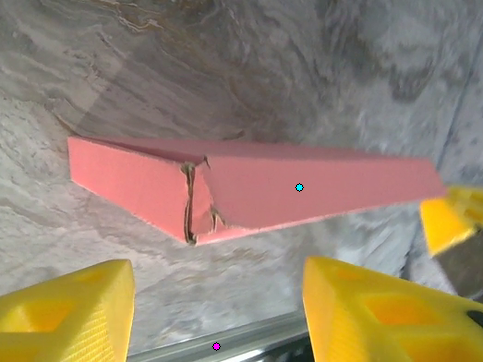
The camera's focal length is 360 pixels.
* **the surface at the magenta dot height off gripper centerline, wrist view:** 27.9 centimeters down
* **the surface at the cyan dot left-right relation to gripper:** right
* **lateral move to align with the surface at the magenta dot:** 0.2 centimeters right
